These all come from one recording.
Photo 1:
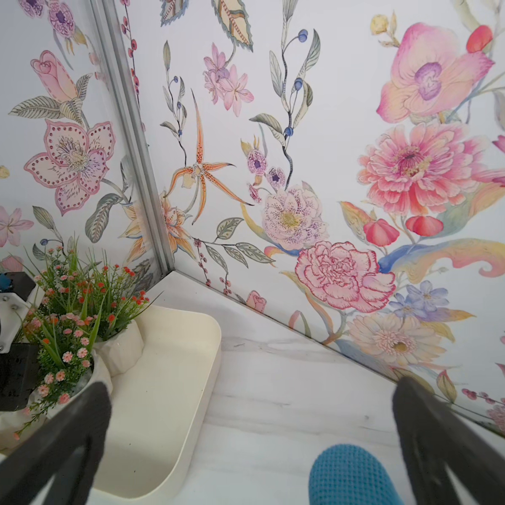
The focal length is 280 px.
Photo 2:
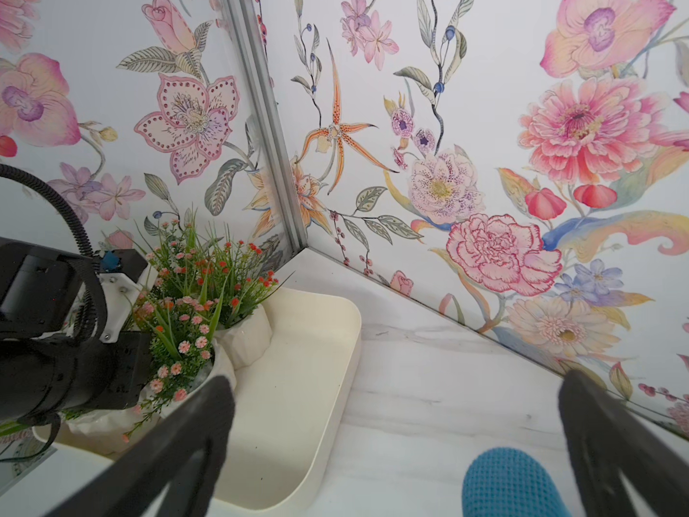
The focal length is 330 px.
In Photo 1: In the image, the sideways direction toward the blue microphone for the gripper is right.
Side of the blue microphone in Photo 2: right.
